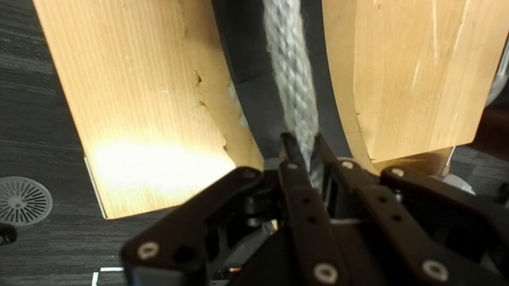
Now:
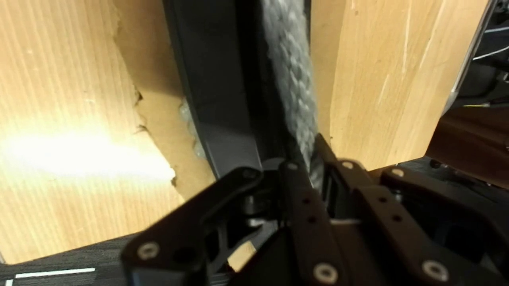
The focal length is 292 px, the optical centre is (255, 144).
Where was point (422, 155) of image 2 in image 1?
[471, 140]
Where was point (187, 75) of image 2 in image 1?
[231, 59]
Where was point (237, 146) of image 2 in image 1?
[271, 115]
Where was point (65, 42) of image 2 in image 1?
[149, 49]
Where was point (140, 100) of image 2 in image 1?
[199, 82]
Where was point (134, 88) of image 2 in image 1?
[195, 74]
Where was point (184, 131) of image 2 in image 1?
[231, 106]
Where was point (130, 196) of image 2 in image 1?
[193, 169]
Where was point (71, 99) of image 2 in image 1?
[152, 91]
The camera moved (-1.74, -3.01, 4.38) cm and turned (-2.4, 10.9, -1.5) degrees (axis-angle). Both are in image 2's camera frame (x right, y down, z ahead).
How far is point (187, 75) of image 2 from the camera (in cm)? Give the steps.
In image 1: (231, 59)
Lens distortion: small
Corrected for the turn = (231, 59) rotated by (2.4, -10.9, 1.5) degrees = (175, 41)
Shift in y = 41 - 75 = -34 px
Pixels from centre = 41 - 144 = -103 px
Depth = (focal length * move down - pixels from centre * move ahead) / shift = (292 * (-3.01) - (-103) * 4.38) / (-34) = (-878.92 - (-451.14)) / (-34) = -427.78 / (-34) = 12.6 cm
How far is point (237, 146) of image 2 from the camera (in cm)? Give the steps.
In image 1: (271, 115)
Lens distortion: small
Corrected for the turn = (271, 115) rotated by (2.4, -10.9, 1.5) degrees = (216, 102)
Shift in y = 102 - 146 = -44 px
Pixels from centre = 102 - 144 = -42 px
Depth = (focal length * move down - pixels from centre * move ahead) / shift = (292 * (-3.01) - (-42) * 4.38) / (-44) = (-878.92 - (-183.96)) / (-44) = -694.96 / (-44) = 15.8 cm
